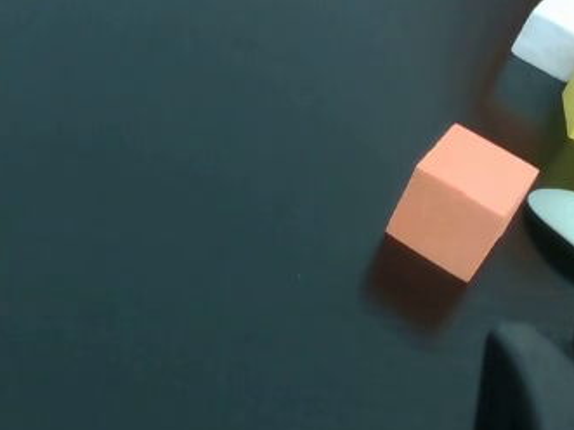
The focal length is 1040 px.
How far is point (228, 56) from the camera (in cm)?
49.4
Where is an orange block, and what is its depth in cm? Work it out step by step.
Position in the image: (467, 189)
Opposite edges: (425, 256), (493, 143)
Apparent size = √((493 - 425)² + (256 - 143)²) = 132 px
Actual size ≈ 5.2 cm
Depth = focal length × actual size / apparent size = 1040 × 5.2 / 132 = 41.0 cm
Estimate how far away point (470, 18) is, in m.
0.57
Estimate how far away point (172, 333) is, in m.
0.36
